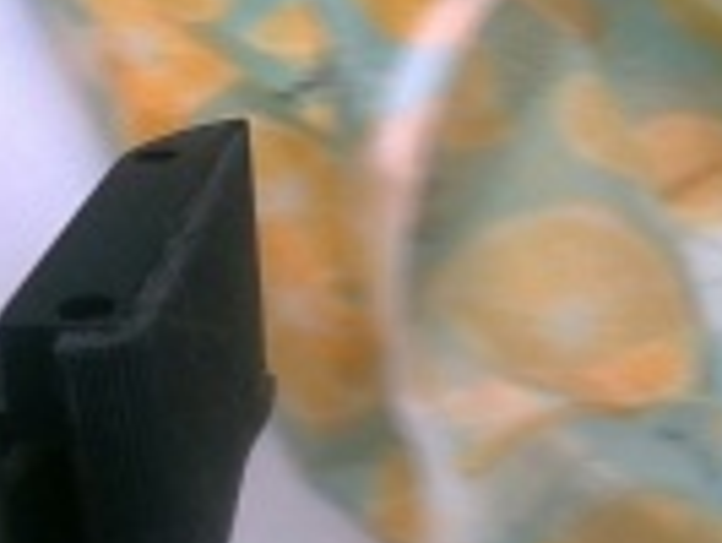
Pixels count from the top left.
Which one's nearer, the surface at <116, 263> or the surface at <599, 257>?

the surface at <116, 263>

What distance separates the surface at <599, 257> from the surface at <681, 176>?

roughly 4.7 cm

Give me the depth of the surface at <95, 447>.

roughly 8.0 cm

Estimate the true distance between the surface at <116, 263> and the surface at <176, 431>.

roughly 1.3 cm

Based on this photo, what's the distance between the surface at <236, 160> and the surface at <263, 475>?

roughly 13.8 cm

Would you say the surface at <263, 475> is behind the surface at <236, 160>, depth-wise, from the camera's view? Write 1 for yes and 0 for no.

1

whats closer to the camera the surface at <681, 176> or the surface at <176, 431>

the surface at <176, 431>

